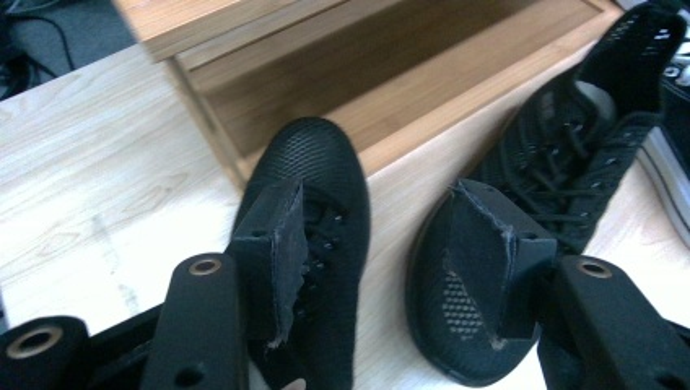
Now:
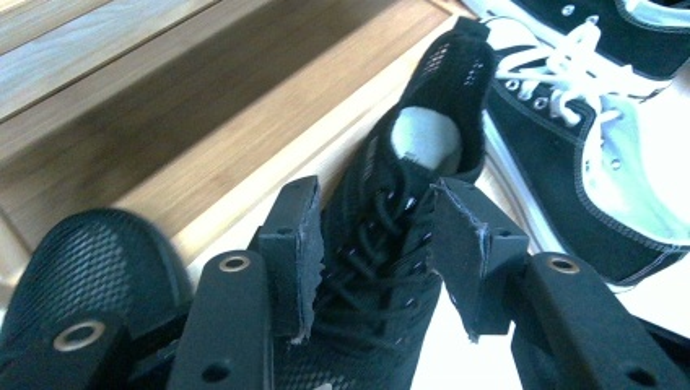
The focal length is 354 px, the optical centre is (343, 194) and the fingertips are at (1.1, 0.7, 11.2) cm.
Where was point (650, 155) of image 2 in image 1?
out of view
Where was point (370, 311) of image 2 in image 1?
[548, 214]
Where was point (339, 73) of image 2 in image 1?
[492, 51]
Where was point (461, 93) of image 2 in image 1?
[636, 63]
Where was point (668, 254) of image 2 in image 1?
out of view
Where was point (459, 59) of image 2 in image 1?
[644, 30]
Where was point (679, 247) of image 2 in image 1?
out of view
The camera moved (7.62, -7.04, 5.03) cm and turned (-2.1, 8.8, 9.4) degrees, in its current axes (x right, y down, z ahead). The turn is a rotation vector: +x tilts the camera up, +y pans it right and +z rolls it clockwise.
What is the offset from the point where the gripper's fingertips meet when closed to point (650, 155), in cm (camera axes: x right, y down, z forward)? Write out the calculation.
Same point in image 1: out of view, so can't triangulate
Depth ≈ 23.4 cm
Right of the camera ≈ 20.6 cm
Down from the camera ≈ -2.6 cm
From the fingertips = (right, down, depth) − fingertips = (20.6, -2.6, 23.4) − (1.1, 0.7, 11.2) = (19.5, -3.3, 12.2) cm
Between the fingers? no
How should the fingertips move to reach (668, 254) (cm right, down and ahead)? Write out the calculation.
Same point in image 1: out of view, so can't triangulate
Depth ≈ 19.5 cm
Right of the camera ≈ 18.1 cm
Down from the camera ≈ 3.3 cm
From the fingertips = (right, down, depth) − fingertips = (18.1, 3.3, 19.5) − (1.1, 0.7, 11.2) = (17.0, 2.6, 8.3) cm
Between the fingers? no
